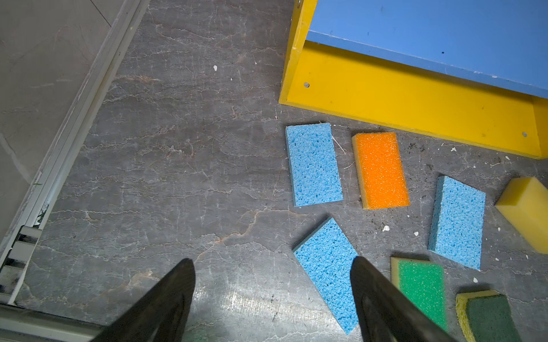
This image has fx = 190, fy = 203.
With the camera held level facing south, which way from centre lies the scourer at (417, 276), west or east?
west
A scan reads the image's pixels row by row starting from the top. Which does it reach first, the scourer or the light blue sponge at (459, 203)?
the light blue sponge
